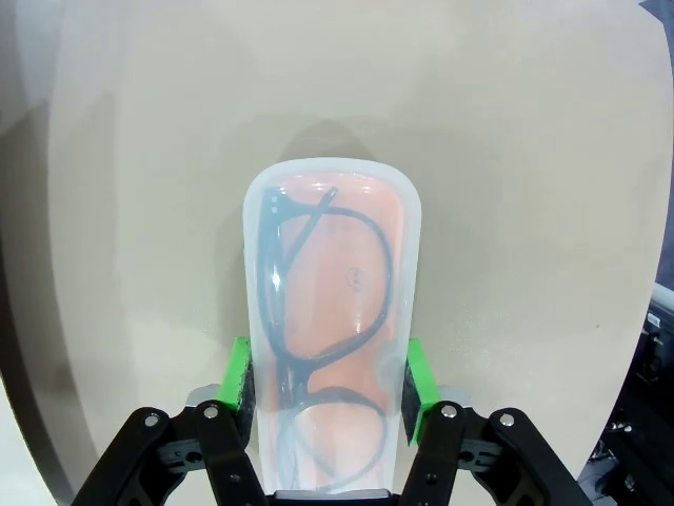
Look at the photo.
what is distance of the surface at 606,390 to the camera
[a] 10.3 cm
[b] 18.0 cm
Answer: b
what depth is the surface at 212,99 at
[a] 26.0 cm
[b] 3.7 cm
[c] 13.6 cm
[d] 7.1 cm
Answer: c
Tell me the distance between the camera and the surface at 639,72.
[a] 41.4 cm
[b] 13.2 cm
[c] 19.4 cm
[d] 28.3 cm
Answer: b
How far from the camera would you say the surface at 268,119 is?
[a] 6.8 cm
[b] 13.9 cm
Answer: b
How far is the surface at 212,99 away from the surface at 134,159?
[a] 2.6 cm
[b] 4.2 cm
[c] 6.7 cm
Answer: b
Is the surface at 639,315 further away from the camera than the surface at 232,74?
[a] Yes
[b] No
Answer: a
